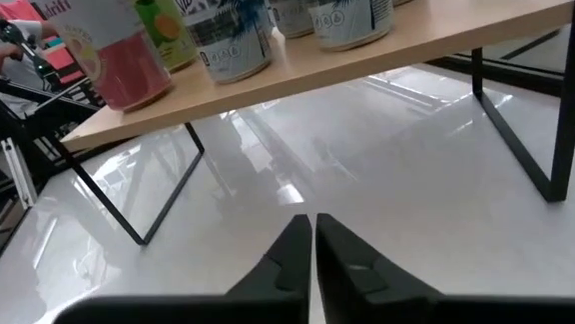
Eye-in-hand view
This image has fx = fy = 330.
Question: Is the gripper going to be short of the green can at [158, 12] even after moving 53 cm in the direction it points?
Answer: no

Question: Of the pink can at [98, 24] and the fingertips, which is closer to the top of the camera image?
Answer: the pink can at [98, 24]

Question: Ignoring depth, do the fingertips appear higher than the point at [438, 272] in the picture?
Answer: yes

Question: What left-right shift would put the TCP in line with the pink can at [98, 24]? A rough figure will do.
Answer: left: 16 cm

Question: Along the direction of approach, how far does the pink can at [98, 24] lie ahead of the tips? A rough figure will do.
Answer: 18 cm

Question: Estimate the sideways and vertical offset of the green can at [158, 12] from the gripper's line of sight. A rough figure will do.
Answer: left: 14 cm, up: 10 cm

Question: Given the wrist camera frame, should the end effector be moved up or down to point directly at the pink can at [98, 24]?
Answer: up

